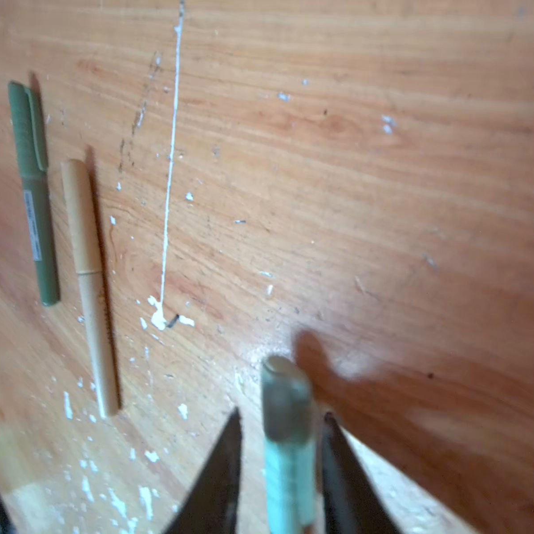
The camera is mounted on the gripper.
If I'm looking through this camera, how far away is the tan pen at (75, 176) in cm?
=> Close to 16 cm.
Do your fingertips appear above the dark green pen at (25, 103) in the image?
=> No.
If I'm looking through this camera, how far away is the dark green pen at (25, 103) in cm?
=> Close to 19 cm.
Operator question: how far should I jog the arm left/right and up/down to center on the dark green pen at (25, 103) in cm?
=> 16 cm to the left and 8 cm up, roughly.
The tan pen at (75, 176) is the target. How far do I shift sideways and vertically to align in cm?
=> 11 cm to the left and 5 cm up, then it's aligned.
